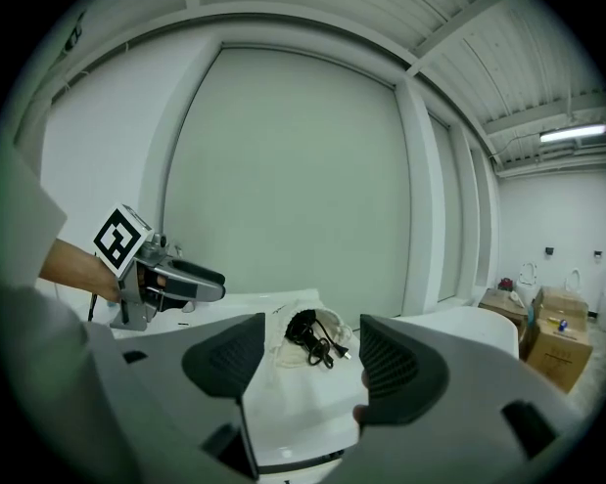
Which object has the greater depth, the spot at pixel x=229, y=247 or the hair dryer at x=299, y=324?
The spot at pixel x=229, y=247.
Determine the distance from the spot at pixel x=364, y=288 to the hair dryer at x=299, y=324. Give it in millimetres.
Approximately 645 millimetres.
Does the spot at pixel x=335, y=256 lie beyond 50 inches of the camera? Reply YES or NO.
NO.
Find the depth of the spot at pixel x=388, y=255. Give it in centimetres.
Approximately 91 centimetres.
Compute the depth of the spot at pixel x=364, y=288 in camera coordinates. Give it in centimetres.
Approximately 87 centimetres.
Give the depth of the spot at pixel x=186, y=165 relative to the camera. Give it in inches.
Approximately 23 inches.
